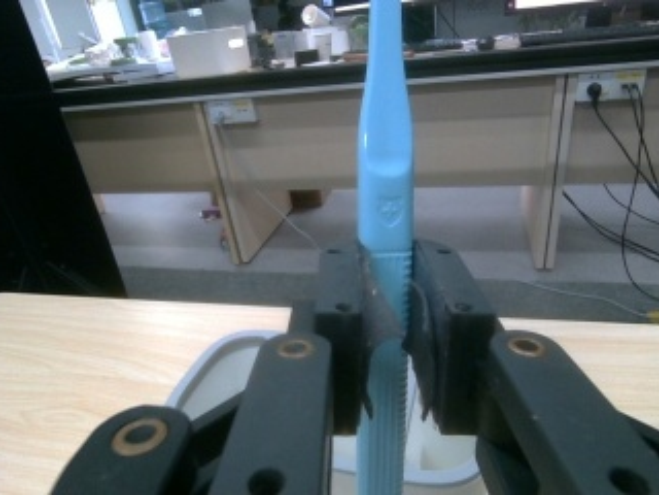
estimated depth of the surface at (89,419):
15 in
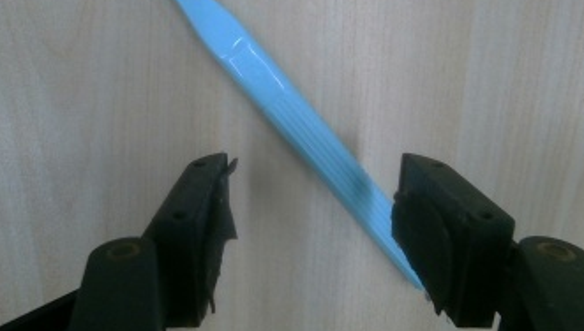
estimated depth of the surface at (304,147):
5 in
